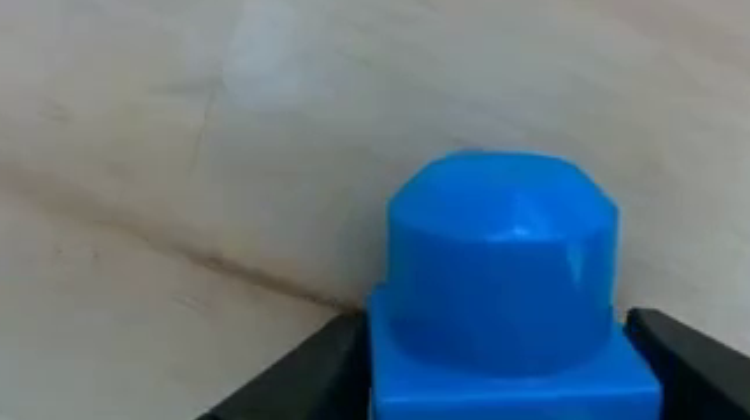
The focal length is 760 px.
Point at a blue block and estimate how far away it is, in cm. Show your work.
Location: (516, 384)
Endpoints: (375, 400), (660, 400)
Apparent size = 660 - 375 = 285 px
Actual size ≈ 3.1 cm
Distance = focal length * actual size / apparent size = 760 * 3.1 / 285 = 8.3 cm
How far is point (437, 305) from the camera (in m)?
0.084
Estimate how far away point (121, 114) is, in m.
0.095
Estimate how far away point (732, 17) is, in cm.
9.8
